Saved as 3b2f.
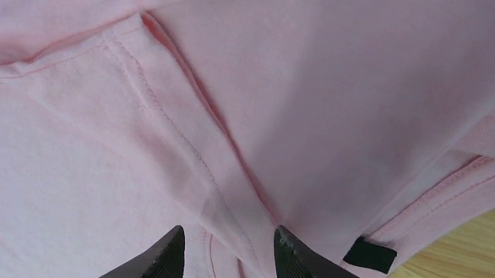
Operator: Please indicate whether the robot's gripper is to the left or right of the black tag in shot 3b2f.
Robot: left
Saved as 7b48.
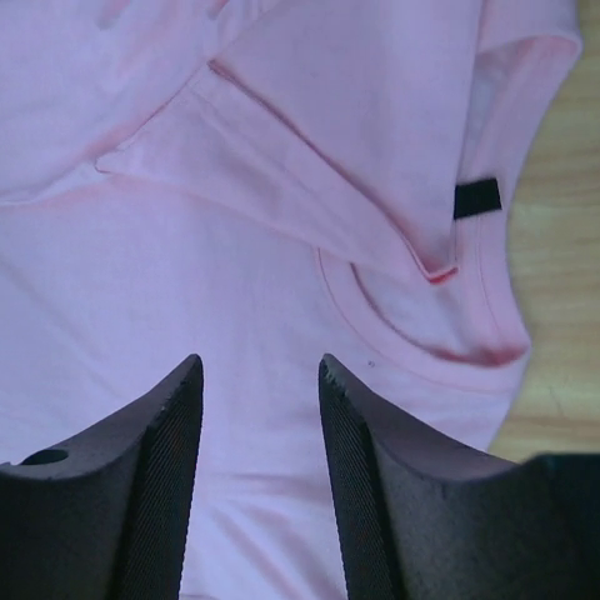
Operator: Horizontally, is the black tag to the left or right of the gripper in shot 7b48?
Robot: right
